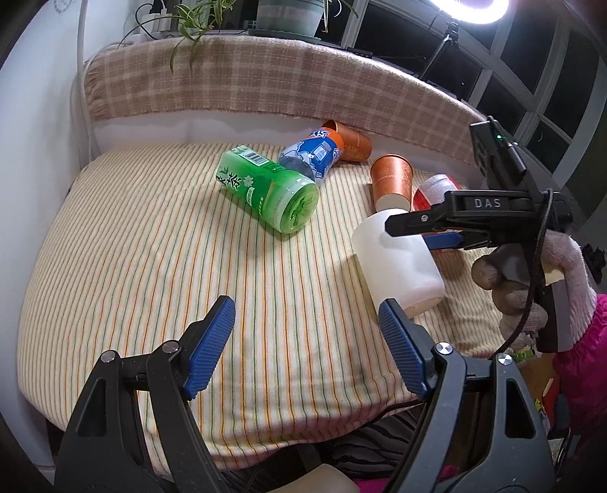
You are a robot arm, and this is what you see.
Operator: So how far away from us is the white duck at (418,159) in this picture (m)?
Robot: I can't answer that: there isn't a white duck in the photo.
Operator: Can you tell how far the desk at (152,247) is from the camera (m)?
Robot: Roughly 0.21 meters.
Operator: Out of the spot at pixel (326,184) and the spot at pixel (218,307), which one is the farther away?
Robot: My answer is the spot at pixel (326,184).
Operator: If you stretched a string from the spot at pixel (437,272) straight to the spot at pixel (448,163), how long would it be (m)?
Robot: ~0.43 meters
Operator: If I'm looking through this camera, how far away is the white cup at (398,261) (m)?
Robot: It's 0.19 meters away.
